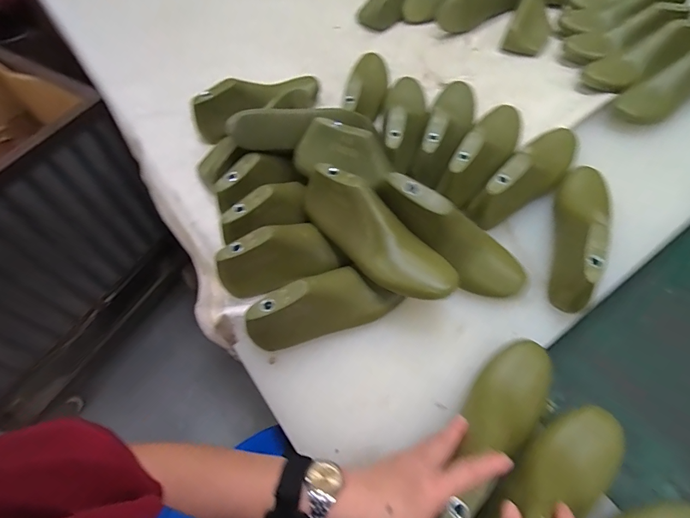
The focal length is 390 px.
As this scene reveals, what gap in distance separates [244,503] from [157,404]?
3.431 feet

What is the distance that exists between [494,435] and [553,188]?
40.0cm

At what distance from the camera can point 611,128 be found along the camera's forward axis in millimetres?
675

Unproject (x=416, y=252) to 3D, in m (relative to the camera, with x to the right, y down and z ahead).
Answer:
(0.087, -0.008, 0.470)

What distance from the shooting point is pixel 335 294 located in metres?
0.47

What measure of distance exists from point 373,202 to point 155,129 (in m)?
0.47

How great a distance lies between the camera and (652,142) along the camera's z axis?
2.165ft

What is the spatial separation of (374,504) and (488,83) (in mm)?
737

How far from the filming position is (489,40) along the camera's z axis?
824 millimetres

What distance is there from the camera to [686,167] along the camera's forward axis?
63.1 cm

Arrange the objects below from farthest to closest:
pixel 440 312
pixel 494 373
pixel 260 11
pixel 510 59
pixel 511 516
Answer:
1. pixel 260 11
2. pixel 510 59
3. pixel 440 312
4. pixel 494 373
5. pixel 511 516

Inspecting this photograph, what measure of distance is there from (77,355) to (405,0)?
1214 mm

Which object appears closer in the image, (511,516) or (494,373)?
(511,516)

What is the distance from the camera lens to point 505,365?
0.45 m

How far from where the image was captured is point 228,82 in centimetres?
64.5

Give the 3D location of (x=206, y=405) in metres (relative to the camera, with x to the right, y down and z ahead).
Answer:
(-0.430, 0.453, 1.193)

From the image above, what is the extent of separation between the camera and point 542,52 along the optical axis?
0.80m

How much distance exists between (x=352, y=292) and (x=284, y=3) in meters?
0.83

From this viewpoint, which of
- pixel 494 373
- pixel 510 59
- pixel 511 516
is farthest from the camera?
pixel 510 59

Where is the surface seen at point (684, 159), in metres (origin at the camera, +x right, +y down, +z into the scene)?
(0.562, -0.165, 0.640)

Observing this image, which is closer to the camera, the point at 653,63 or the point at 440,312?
the point at 440,312

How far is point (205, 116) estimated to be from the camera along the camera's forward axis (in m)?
0.66
